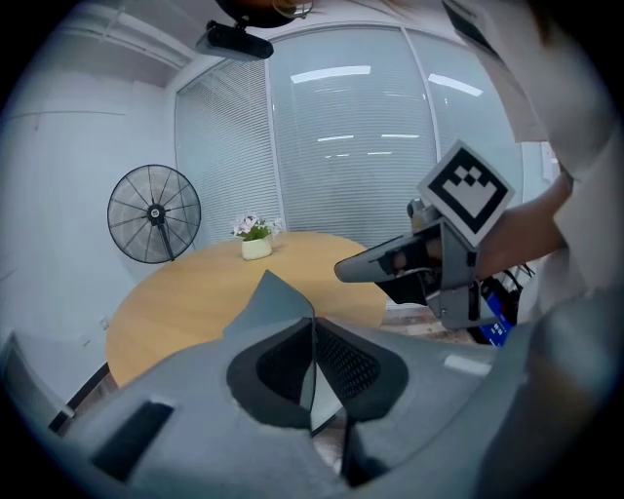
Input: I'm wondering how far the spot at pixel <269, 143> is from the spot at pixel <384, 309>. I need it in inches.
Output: 45 in
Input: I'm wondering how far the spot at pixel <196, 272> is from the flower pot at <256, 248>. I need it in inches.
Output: 11 in
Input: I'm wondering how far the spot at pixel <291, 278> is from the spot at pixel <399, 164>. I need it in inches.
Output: 38 in
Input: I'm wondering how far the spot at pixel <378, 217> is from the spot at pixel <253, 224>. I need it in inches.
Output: 32 in
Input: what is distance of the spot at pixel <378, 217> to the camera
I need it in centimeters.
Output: 95 cm
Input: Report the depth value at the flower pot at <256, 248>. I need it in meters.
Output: 0.56 m
